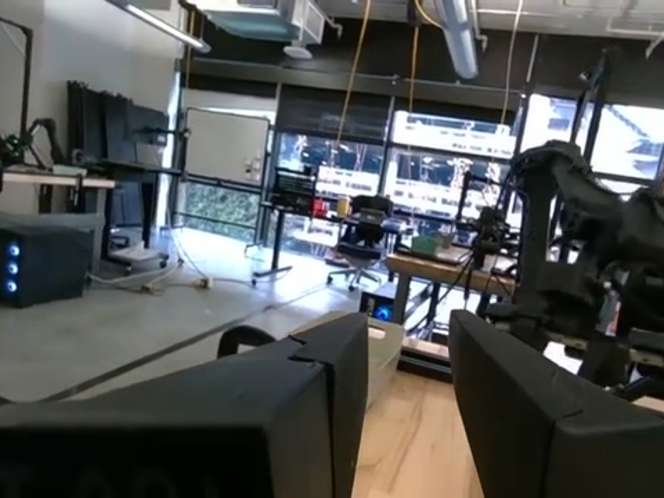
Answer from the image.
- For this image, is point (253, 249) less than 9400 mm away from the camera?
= yes
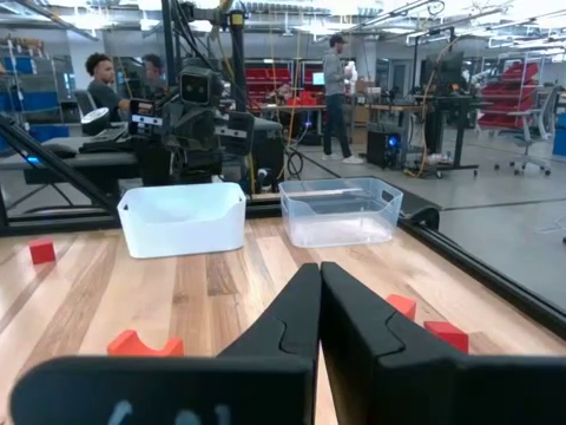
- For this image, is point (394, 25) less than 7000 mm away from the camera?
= yes
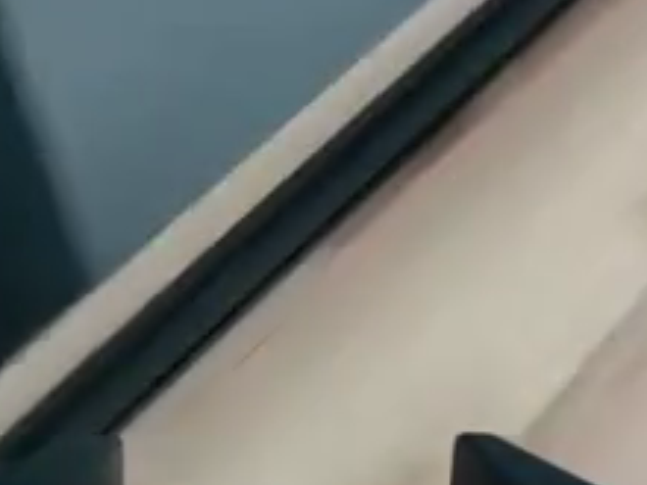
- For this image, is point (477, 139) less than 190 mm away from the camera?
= no
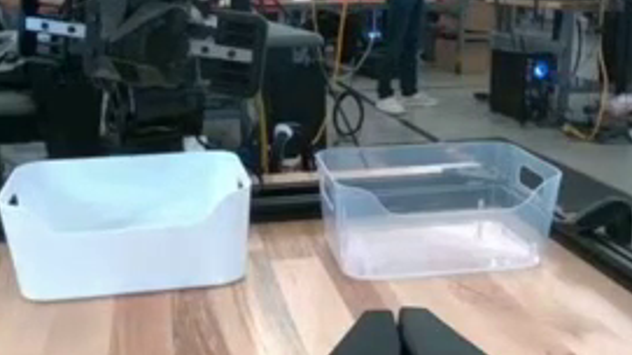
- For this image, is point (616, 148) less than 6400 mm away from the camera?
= yes
